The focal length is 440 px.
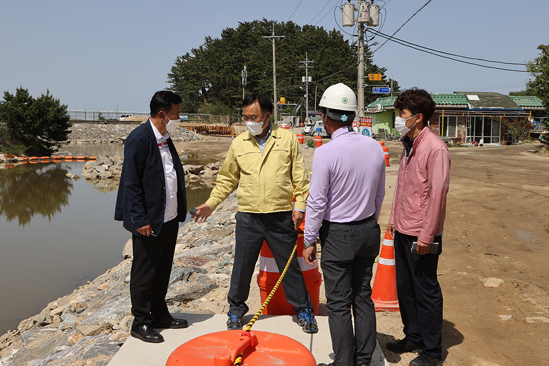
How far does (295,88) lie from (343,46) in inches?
517

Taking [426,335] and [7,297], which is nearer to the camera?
[426,335]

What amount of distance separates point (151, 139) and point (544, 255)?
19.3 ft

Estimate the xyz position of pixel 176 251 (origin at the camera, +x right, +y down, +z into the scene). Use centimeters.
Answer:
(-216, 151, 977)

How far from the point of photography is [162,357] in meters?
3.35

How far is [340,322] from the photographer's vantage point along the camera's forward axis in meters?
3.02

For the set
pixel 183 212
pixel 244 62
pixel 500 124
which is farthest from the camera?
pixel 244 62

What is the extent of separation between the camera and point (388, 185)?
12.7 meters

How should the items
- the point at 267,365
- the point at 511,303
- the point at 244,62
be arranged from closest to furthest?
1. the point at 267,365
2. the point at 511,303
3. the point at 244,62

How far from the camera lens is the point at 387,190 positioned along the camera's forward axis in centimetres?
1200

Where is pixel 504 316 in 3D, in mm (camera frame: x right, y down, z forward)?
(2313, 1345, 4453)

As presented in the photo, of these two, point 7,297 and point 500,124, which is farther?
point 500,124

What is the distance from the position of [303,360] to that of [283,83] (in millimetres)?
74560

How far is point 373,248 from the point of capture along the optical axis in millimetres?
3086

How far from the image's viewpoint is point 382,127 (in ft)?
128

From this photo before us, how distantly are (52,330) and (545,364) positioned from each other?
5726mm

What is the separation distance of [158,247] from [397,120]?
222 centimetres

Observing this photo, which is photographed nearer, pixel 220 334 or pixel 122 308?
pixel 220 334

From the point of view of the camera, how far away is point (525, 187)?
12.3 metres

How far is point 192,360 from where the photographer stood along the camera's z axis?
247 cm

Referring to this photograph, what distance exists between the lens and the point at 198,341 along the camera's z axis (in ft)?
8.79

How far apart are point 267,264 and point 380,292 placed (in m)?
1.42

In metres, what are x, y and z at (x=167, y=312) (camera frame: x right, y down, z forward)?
(-0.95, 1.15, 3.92)
